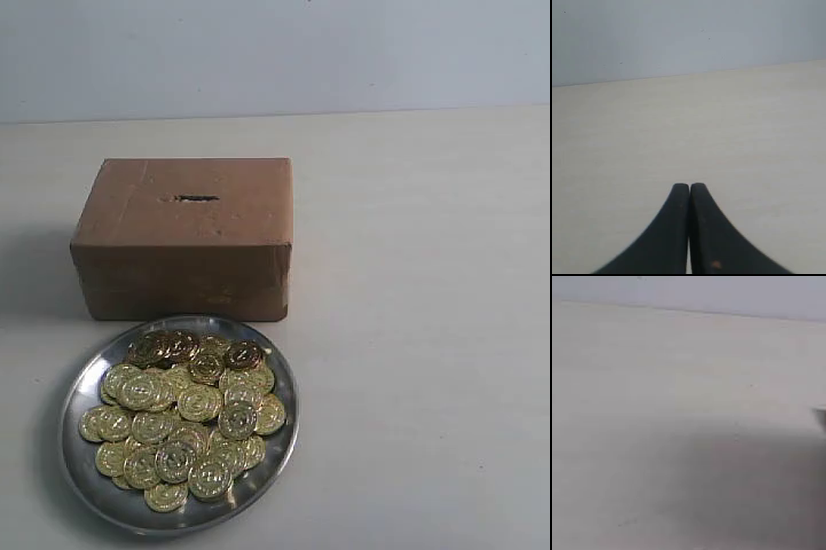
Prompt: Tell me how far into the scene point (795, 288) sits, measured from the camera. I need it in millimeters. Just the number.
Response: 657

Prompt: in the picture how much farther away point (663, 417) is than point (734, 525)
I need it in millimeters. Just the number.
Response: 101

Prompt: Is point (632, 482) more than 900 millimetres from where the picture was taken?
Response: no

